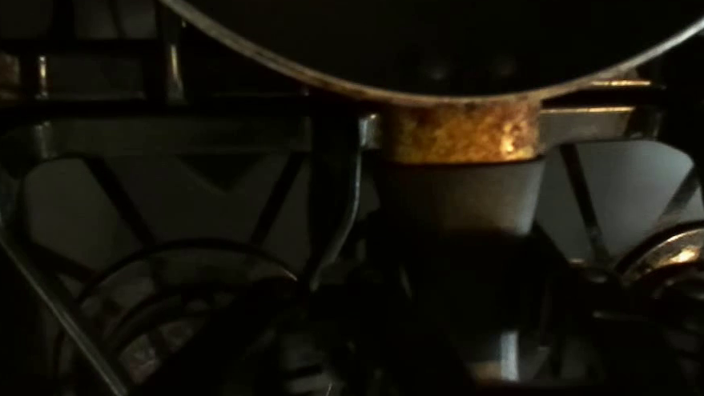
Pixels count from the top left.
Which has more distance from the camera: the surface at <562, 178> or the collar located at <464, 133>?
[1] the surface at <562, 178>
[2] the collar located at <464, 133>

1

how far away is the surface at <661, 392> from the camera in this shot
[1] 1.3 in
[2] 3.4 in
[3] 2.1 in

2

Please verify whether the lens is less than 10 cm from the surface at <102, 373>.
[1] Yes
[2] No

2

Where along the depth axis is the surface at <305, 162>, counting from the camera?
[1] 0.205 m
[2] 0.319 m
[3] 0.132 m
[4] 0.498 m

1

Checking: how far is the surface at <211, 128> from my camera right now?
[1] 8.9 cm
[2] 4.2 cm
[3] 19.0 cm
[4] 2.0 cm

3

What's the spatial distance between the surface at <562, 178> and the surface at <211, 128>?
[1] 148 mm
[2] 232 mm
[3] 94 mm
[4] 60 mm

1

